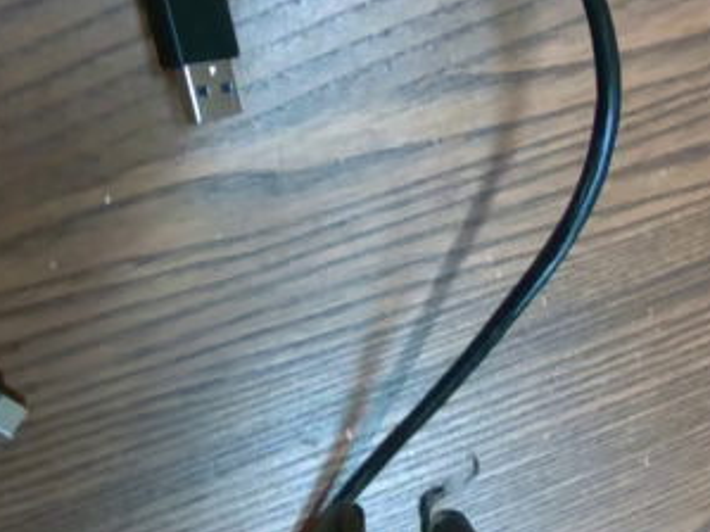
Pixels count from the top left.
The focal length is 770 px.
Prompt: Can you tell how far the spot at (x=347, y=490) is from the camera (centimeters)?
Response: 20.2

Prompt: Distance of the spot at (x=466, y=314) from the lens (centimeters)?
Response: 20.8

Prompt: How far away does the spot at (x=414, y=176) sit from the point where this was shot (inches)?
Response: 7.6

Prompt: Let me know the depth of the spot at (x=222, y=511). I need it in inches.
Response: 8.2

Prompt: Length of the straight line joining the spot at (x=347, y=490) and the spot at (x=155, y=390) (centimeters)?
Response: 5.6

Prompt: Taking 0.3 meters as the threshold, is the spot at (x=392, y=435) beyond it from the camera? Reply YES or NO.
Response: NO

